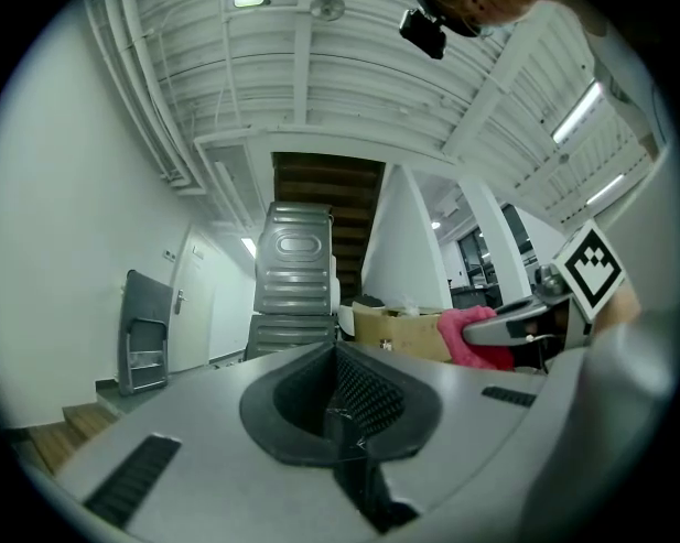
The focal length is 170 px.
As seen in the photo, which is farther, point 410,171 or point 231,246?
point 231,246

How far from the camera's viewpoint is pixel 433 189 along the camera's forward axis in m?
2.22

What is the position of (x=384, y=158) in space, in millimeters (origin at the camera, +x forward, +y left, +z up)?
(1491, -468, 1175)

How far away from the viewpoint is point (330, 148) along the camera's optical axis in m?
1.36

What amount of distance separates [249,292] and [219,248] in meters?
1.85

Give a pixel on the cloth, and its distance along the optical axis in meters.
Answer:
(455, 330), 0.185 meters

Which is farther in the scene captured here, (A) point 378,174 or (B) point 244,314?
(B) point 244,314

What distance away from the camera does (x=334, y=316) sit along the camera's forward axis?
989 millimetres

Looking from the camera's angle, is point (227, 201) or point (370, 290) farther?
point (370, 290)

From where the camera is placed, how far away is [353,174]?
172.8 centimetres

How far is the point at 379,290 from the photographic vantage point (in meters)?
2.22

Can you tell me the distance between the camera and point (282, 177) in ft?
5.56

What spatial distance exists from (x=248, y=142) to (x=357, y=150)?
1062mm

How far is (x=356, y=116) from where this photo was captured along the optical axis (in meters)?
1.24

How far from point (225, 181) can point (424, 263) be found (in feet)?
7.43

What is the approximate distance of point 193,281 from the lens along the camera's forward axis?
196.8 cm

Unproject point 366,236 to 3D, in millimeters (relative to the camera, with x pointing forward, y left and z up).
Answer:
(2235, -364, 484)

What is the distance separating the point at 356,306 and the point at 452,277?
3497mm
